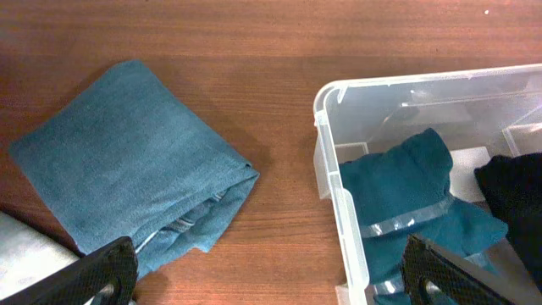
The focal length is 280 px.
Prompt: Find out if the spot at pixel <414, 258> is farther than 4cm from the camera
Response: Yes

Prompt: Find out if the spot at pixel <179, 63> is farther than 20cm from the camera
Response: Yes

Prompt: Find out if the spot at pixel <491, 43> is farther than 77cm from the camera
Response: No

